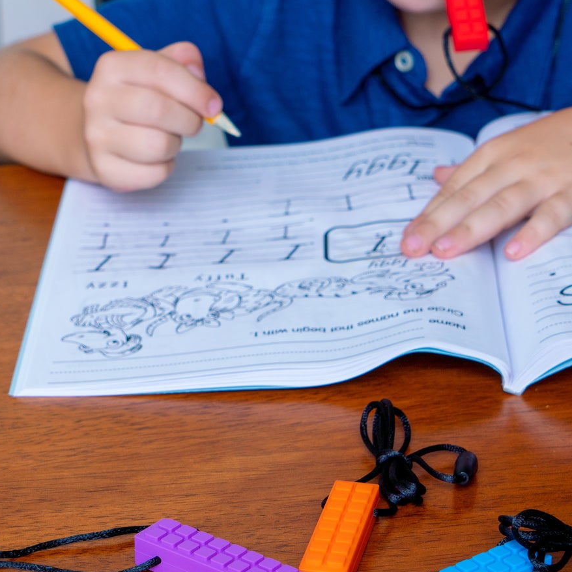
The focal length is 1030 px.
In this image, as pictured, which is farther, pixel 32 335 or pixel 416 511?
pixel 32 335

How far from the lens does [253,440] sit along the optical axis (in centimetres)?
45

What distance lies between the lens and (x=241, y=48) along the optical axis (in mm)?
978

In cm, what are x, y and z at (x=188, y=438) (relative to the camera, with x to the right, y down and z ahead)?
(-4, 7, 45)

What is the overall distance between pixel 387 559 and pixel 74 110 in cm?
50

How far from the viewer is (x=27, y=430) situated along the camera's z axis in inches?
18.2

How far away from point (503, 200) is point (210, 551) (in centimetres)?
33

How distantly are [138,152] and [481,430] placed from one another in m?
0.32

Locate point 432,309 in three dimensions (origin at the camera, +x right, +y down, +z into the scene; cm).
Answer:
(8, 1, 53)

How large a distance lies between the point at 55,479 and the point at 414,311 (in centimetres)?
20

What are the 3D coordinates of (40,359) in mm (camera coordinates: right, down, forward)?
(-121, 36, 516)

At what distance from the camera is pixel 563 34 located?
0.96 m

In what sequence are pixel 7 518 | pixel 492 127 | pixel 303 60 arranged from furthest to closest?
pixel 303 60, pixel 492 127, pixel 7 518

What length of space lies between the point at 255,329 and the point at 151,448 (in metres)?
0.11

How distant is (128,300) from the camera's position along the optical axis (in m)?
0.56

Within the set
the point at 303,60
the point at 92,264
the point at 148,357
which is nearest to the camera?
the point at 148,357

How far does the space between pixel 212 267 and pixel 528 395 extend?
0.20 m

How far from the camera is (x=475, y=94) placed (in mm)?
874

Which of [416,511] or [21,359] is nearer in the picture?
[416,511]

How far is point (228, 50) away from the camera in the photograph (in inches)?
38.7

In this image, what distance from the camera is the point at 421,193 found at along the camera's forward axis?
26.3 inches

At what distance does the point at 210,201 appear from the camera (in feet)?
2.29

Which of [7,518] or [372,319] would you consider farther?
[372,319]
